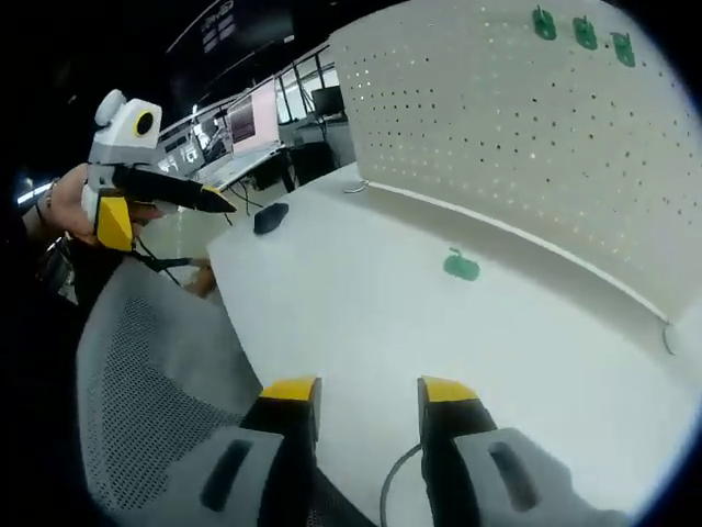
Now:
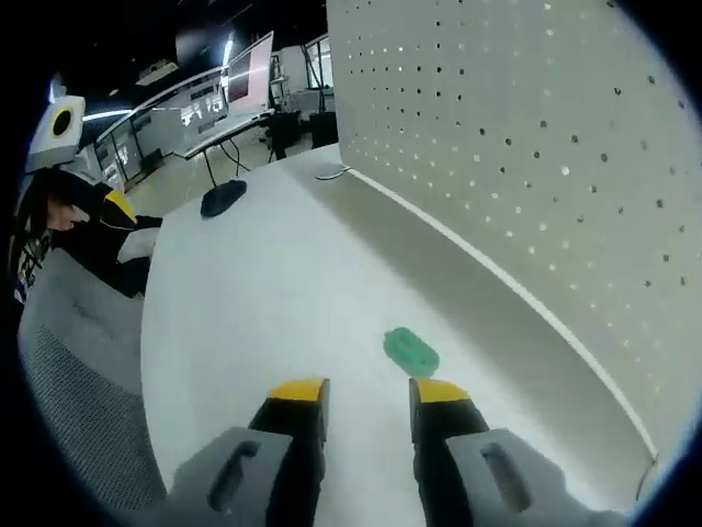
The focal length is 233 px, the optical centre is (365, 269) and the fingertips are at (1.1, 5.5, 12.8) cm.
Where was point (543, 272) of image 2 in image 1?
[546, 223]
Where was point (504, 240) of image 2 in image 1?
[508, 207]
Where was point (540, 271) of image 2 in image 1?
[543, 223]
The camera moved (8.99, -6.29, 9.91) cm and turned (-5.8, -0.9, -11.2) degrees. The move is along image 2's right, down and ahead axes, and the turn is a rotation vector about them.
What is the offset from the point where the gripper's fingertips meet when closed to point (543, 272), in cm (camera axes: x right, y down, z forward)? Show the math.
Match in image 1: (546, 223)
Lens distortion: too large to triangulate
Depth by eye ~ 15.9 cm
Right of the camera ~ 15.5 cm
Down from the camera ~ 0.3 cm
From the fingertips = (right, down, depth) - fingertips = (15.5, 0.3, 15.9) - (1.1, 5.5, 12.8) = (14.4, -5.2, 3.1) cm
Would closing now pinch that exact spot? no
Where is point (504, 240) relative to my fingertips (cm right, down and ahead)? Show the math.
Match in image 1: (508, 207)
Lens distortion: too large to triangulate
Depth by eye ~ 18.7 cm
Right of the camera ~ 12.9 cm
Down from the camera ~ -2.7 cm
From the fingertips = (right, down, depth) - fingertips = (12.9, -2.7, 18.7) - (1.1, 5.5, 12.8) = (11.8, -8.2, 5.9) cm
Would closing now pinch that exact spot? no
